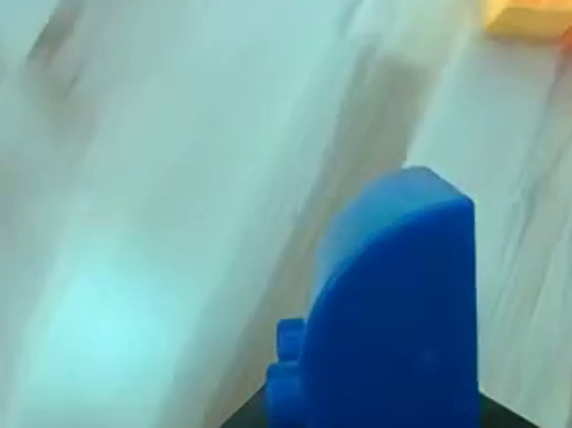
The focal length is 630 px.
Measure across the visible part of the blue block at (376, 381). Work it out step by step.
True size ≈ 2.7 cm
Opposite edges: (267, 385), (475, 379)
Size in the image = √((475 − 267)² + (385 − 379)²) = 208 px
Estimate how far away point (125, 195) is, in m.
0.207
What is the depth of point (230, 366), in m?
0.207
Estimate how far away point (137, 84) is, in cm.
21.1
